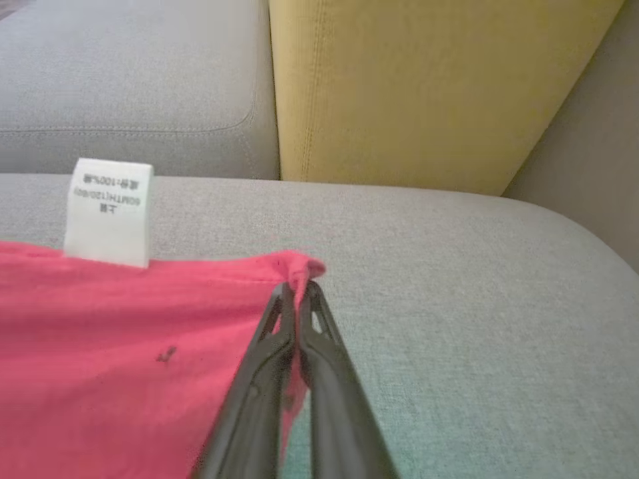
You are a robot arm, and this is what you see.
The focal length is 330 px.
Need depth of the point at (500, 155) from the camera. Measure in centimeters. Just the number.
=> 41.4
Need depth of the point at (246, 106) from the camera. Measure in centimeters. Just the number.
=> 46.1
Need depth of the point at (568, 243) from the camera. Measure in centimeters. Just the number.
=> 28.4
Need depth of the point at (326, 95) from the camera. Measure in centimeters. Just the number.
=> 34.8
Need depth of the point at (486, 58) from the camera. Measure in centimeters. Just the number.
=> 32.5
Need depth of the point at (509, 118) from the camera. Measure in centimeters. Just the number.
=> 37.8
